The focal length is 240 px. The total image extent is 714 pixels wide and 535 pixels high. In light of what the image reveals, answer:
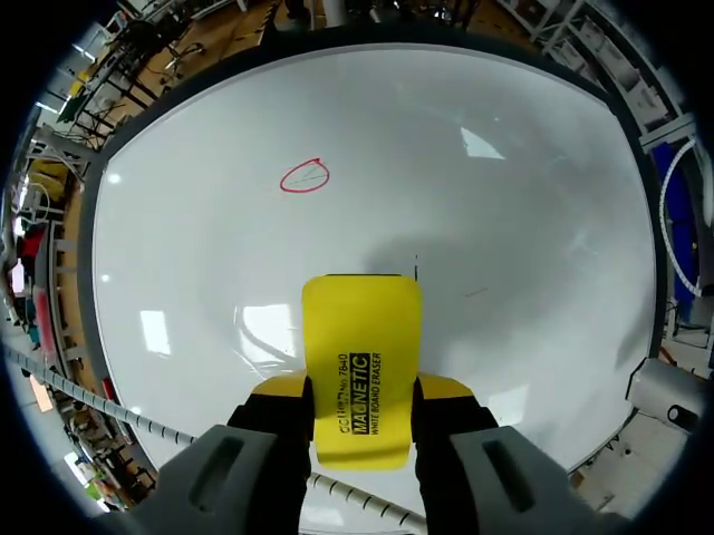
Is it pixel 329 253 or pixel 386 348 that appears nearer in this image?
pixel 386 348

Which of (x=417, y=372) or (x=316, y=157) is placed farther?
(x=316, y=157)

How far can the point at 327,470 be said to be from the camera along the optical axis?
16.0 cm

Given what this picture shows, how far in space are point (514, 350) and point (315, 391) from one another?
15.8 cm

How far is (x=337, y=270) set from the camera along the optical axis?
159mm

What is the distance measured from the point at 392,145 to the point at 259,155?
10.7 centimetres

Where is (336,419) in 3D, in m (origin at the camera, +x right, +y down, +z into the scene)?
(-0.011, 0.062, 0.085)

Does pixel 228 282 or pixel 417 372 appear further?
pixel 228 282

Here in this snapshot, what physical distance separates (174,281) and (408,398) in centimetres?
21.2

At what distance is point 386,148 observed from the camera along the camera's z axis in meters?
0.158

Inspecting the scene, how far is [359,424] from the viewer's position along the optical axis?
85 millimetres

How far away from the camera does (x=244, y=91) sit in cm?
16.4

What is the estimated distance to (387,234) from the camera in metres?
0.158

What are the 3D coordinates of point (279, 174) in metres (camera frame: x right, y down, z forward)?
(-0.064, -0.076, 0.161)

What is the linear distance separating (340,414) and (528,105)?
0.995 feet

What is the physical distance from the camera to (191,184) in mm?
165

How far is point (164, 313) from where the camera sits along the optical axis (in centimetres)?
16.6

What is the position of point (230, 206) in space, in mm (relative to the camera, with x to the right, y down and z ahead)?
(-107, -53, 163)

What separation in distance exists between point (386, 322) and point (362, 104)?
0.574 ft

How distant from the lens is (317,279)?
0.085 metres

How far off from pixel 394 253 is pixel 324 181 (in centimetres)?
7.3
